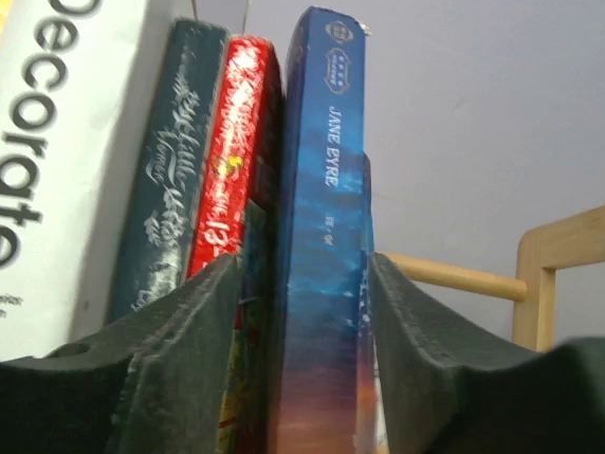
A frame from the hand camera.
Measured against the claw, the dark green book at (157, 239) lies left.
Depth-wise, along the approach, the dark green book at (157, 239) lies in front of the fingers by 0.008 metres.
